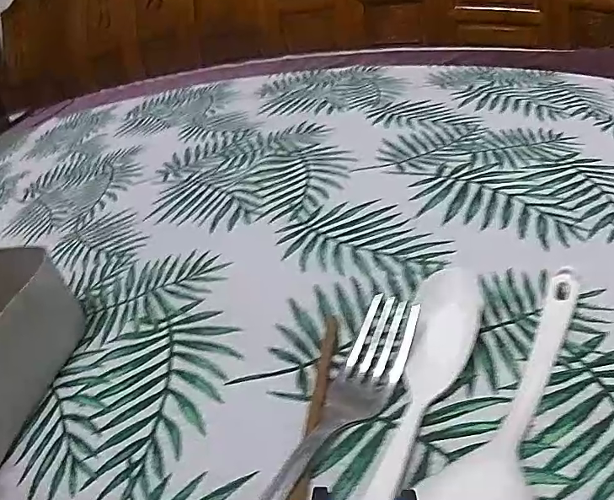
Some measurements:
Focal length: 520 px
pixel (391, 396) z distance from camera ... 20.7 centimeters
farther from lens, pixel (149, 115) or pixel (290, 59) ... pixel (290, 59)
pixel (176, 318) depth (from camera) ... 28.2 centimeters
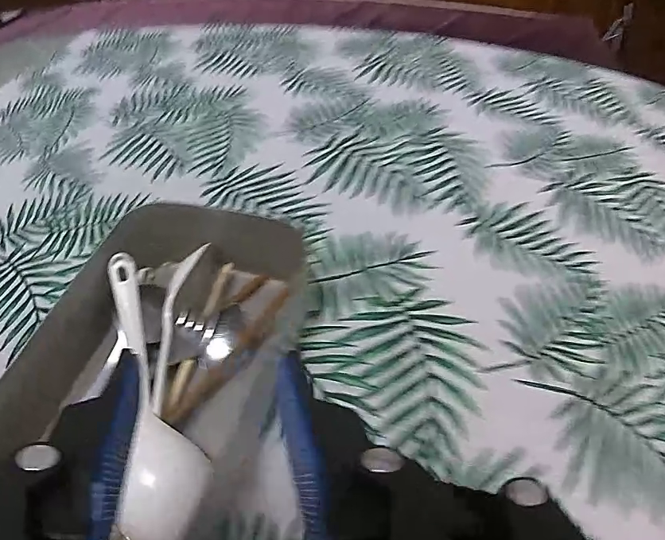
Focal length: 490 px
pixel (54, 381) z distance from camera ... 24.2 centimeters
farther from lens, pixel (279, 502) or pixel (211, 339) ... pixel (211, 339)
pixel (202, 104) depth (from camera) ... 50.2 centimeters
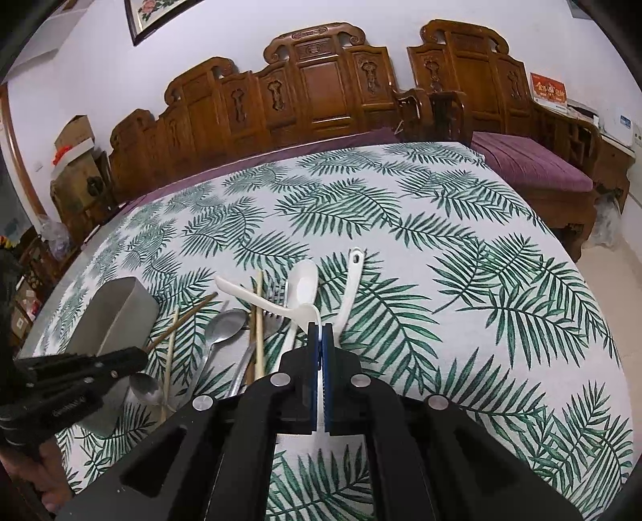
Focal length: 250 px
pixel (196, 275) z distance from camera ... 31.9 centimeters
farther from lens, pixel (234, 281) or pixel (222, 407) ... pixel (234, 281)
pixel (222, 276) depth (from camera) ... 30.4 centimeters
